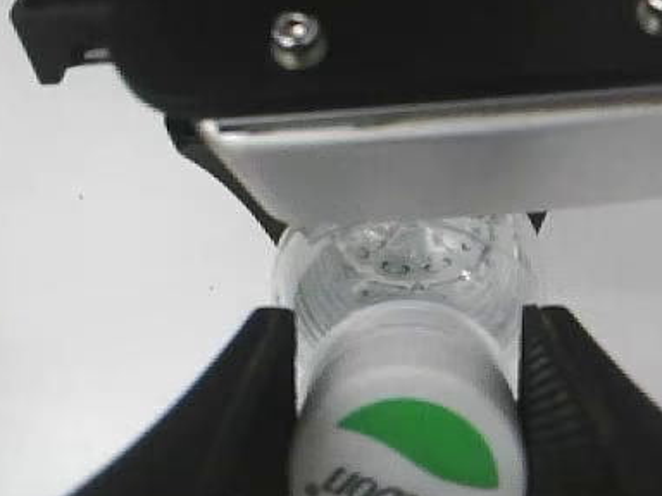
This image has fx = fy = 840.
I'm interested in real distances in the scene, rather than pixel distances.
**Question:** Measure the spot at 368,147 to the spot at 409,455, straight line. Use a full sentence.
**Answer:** The straight-line distance between the spot at 368,147 and the spot at 409,455 is 1.5 inches.

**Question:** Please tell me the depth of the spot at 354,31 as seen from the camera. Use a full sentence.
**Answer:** The image puts the spot at 354,31 at a depth of 4.0 inches.

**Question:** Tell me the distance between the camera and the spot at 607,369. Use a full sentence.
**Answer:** The spot at 607,369 lies at roughly 3.8 inches from the camera.

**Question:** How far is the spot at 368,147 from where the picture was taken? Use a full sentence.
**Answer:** Relative to the camera, the spot at 368,147 sits at a depth of 4.0 inches.

